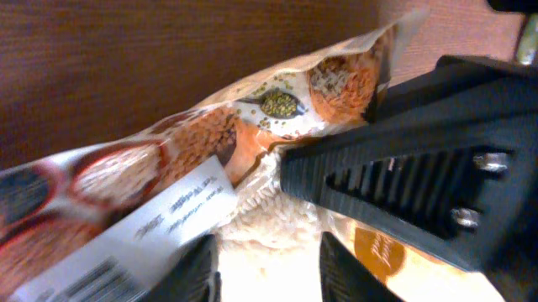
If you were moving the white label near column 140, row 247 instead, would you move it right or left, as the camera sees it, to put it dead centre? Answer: right
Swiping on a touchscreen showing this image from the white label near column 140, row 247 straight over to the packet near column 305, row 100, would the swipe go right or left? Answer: right
